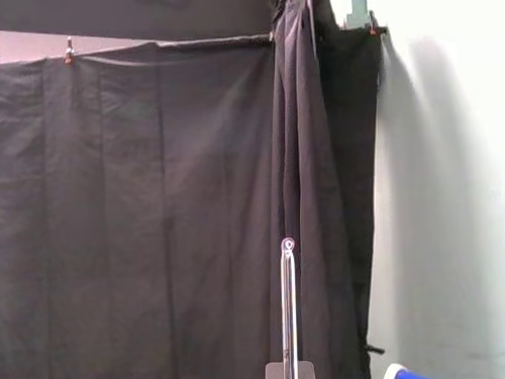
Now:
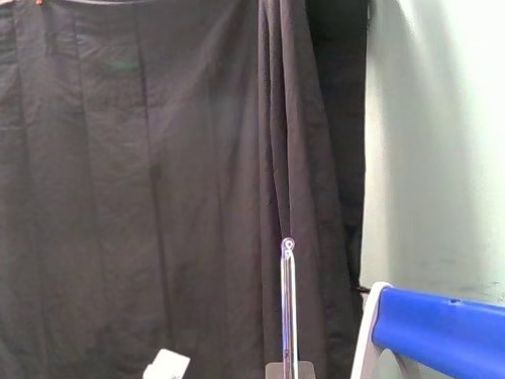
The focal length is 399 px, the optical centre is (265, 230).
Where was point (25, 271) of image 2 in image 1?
[34, 318]
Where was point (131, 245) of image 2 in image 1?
[141, 295]
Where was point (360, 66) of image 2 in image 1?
[370, 129]
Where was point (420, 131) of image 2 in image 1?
[428, 196]
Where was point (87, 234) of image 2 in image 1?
[98, 283]
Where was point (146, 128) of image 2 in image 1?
[162, 182]
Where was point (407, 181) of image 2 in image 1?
[415, 242]
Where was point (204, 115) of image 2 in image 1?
[218, 171]
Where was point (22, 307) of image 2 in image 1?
[28, 355]
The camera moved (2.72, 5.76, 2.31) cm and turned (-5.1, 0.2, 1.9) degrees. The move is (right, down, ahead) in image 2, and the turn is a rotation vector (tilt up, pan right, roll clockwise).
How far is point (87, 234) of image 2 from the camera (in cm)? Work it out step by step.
Match in image 1: (98, 283)
Lens distortion: small
Without the rotation = (98, 283) rotated by (5.1, -0.2, -1.9) degrees = (99, 253)
Disparity in y = 253 − 234 = 19 px
Pixels from centre = 253 − 230 = 23 px
Depth = (focal length × move down − pixels from centre × move ahead) ÷ disparity = (399 × 5.76 − 23 × 2.31) ÷ 19 = (2298.24 − 53.13) ÷ 19 = 2245.11 ÷ 19 = 118.2 cm
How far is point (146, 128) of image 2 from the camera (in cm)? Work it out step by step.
Match in image 1: (162, 182)
Lens distortion: small
Without the rotation = (162, 182) rotated by (5.1, -0.2, -1.9) degrees = (157, 149)
Disparity in y = 149 − 128 = 21 px
Pixels from centre = 149 − 230 = -81 px
Depth = (focal length × move down − pixels from centre × move ahead) ÷ disparity = (399 × 5.76 − (-81) × 2.31) ÷ 21 = (2298.24 − (-187.11)) ÷ 21 = 2485.35 ÷ 21 = 118.3 cm
